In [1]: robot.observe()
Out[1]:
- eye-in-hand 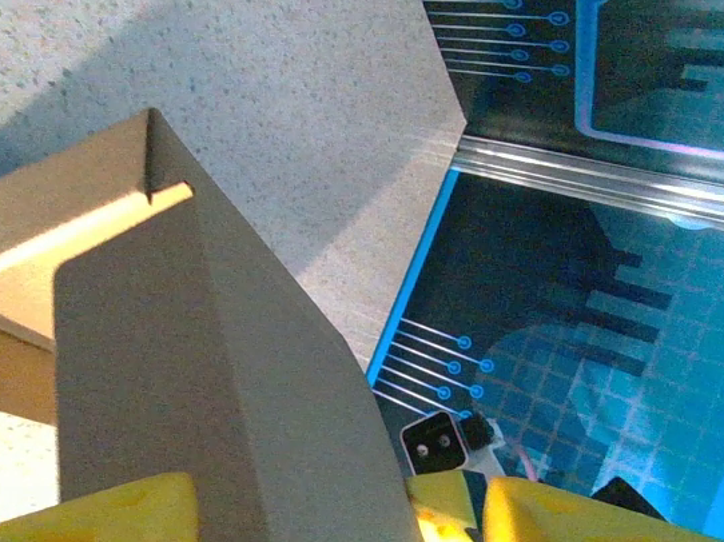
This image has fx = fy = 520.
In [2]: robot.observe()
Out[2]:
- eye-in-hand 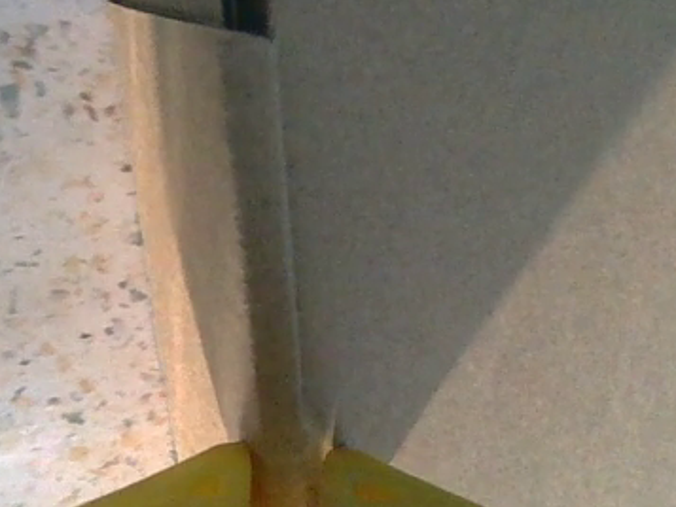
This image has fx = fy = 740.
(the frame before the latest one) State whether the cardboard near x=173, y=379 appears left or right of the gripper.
Left.
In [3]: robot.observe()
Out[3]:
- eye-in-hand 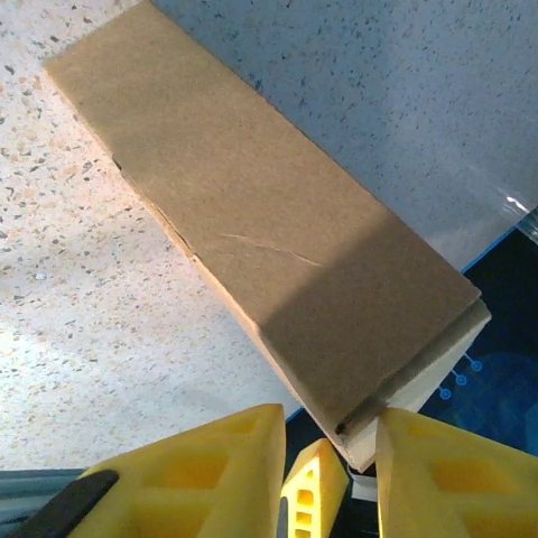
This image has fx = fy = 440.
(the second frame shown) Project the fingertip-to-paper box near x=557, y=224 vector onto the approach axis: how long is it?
Roughly 23 millimeters.
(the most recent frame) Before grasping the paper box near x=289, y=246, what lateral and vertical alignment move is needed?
9 millimeters left, then 34 millimeters up.
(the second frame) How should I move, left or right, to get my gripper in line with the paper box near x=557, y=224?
Right.
